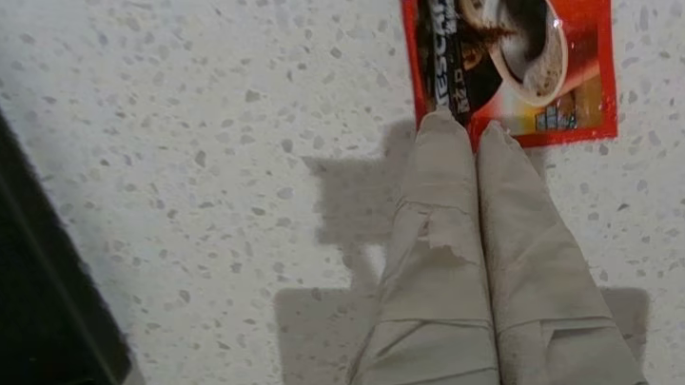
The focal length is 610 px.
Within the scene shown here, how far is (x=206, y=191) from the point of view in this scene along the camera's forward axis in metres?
0.179

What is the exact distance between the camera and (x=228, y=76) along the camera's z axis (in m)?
0.166

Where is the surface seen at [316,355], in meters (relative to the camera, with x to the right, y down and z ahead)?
(-0.007, 0.050, 0.190)

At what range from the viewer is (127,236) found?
190mm

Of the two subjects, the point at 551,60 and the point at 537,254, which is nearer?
the point at 537,254

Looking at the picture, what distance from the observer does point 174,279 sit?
0.631 feet

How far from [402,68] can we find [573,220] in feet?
0.202

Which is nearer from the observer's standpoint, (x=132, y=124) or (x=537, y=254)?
(x=537, y=254)

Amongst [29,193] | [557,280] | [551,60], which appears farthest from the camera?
[29,193]

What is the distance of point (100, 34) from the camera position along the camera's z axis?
0.169 meters

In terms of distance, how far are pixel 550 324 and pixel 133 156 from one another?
13.4 cm

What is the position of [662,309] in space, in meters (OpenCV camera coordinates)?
(0.091, 0.033, 0.163)

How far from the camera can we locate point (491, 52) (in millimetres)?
152

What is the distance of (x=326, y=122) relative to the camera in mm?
165

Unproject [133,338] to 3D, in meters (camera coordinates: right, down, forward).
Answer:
(-0.065, 0.046, 0.203)

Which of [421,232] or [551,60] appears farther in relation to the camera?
[551,60]

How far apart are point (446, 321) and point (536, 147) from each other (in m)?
0.087

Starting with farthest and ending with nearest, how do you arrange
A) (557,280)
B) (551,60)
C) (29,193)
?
(29,193)
(551,60)
(557,280)

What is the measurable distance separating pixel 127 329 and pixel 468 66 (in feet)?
0.440

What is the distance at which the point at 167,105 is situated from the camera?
0.172 metres

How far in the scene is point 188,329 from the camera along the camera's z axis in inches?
7.78

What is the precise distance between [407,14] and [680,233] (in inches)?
3.69

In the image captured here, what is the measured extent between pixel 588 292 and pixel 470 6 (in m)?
0.088
